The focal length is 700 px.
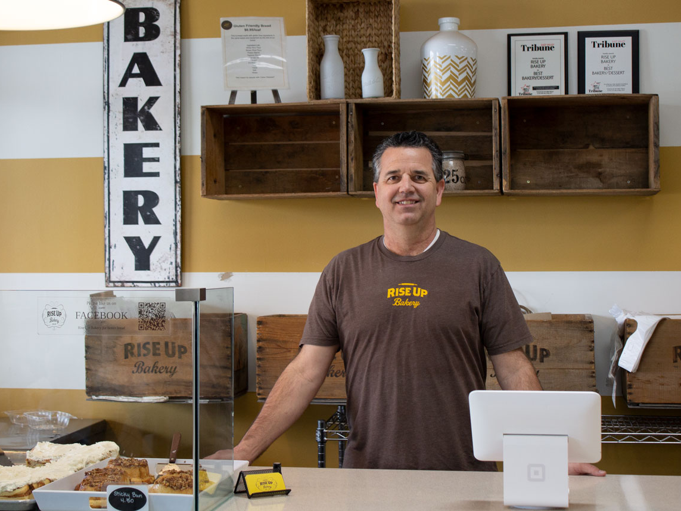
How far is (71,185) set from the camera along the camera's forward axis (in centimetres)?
318

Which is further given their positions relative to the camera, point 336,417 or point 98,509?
point 336,417

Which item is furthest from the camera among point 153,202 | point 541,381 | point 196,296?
point 153,202

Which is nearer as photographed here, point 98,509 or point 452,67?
point 98,509

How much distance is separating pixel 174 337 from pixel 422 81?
1975 mm

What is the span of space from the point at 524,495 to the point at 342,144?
5.50 feet

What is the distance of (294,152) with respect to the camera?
3.04m

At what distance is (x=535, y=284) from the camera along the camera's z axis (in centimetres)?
291

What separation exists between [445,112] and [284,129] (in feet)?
2.27

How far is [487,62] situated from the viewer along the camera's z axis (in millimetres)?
2953

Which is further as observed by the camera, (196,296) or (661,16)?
(661,16)

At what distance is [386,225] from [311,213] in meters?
1.01

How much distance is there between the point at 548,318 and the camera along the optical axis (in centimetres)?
268

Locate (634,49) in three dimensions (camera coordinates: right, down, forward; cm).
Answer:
(120, -84, 287)

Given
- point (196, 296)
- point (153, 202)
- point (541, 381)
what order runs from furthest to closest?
point (153, 202)
point (541, 381)
point (196, 296)

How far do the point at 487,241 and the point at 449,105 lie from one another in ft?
1.92

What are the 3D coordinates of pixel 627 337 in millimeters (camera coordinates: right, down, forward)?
(1070, 305, 2625)

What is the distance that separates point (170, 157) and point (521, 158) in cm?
150

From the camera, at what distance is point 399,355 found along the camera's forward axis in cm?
194

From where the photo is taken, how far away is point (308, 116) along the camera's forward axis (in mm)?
3033

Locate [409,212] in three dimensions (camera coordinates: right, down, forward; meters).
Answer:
(0.19, -0.12, 2.00)

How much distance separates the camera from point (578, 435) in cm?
136

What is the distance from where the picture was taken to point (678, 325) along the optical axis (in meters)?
2.56
